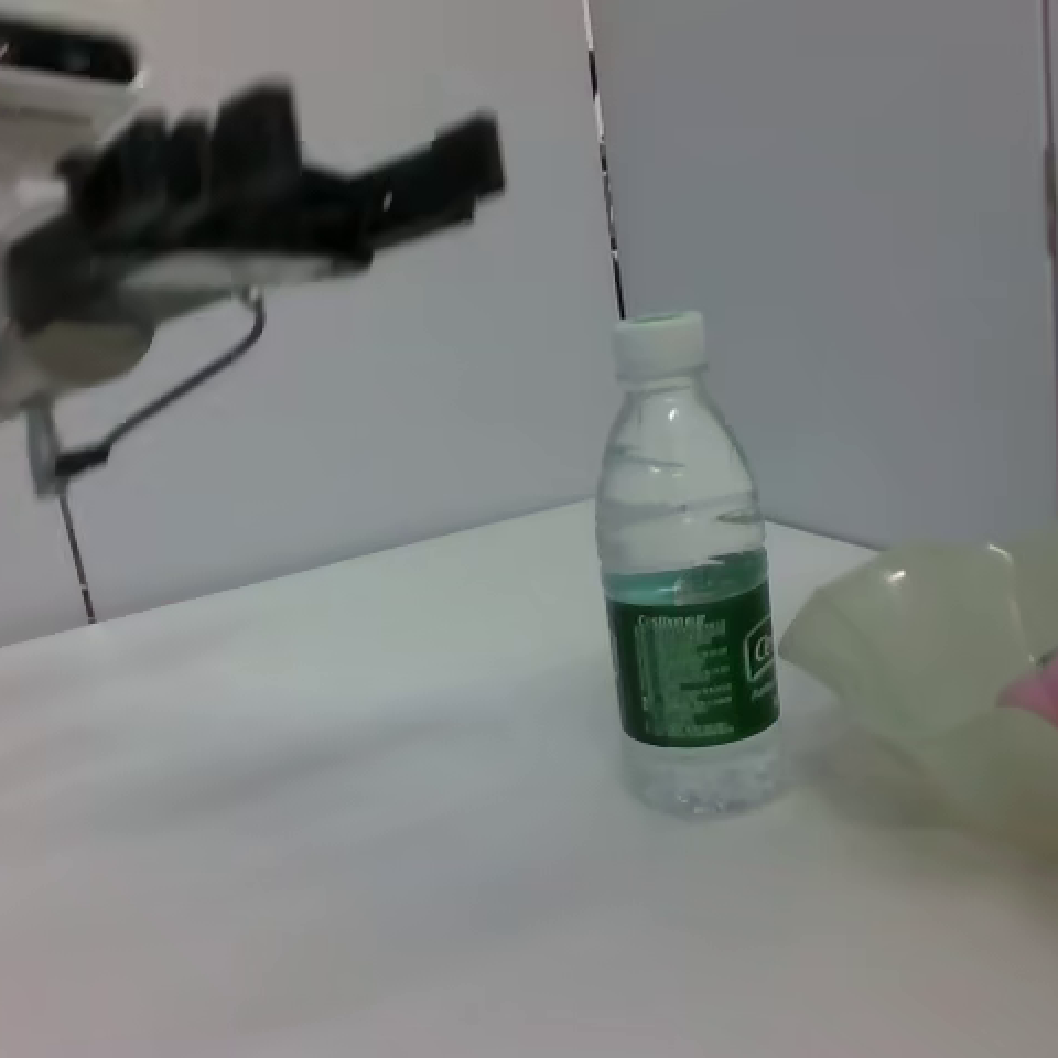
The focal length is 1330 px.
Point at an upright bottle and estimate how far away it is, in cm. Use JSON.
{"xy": [695, 580], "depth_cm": 45.0}
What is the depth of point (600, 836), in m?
0.479
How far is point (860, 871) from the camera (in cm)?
43.4
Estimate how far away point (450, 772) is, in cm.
55.0
